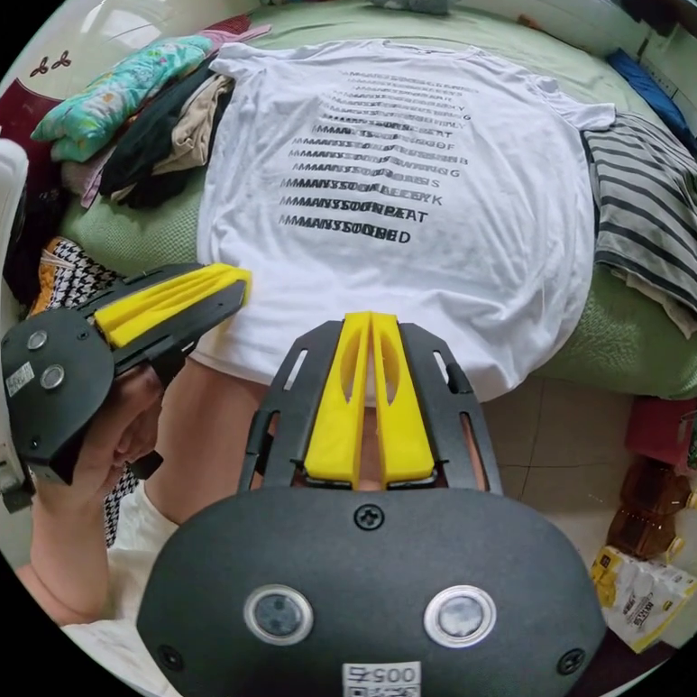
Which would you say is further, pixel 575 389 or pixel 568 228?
pixel 575 389

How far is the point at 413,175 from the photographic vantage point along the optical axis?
0.884 ft

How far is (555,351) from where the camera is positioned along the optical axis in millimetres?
240

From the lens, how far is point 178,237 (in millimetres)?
341

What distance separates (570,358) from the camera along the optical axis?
0.813ft

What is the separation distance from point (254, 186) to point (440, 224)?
0.276 meters

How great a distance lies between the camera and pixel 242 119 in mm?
303

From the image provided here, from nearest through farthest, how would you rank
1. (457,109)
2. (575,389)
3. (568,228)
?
(568,228) → (457,109) → (575,389)

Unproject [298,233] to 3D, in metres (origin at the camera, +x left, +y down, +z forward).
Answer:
(0.067, -0.142, 0.295)

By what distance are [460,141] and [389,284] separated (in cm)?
25.8

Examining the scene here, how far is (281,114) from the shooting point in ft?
1.004

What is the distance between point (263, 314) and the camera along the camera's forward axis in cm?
26.6

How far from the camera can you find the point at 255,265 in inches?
11.97

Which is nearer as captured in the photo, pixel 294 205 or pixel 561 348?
pixel 561 348

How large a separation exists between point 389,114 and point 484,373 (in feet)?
1.360

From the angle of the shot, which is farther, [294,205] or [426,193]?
[294,205]

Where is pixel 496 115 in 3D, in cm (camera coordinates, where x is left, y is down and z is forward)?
(-23.7, -38.7, 25.6)

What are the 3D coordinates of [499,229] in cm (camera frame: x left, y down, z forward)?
(-17.7, -13.9, 24.0)

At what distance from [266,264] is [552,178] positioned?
1.368 feet

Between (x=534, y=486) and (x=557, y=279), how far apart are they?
31.51 inches

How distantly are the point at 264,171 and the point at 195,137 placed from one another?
6.17 inches

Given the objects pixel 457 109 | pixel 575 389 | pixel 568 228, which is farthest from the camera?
pixel 575 389

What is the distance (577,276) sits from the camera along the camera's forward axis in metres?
0.208
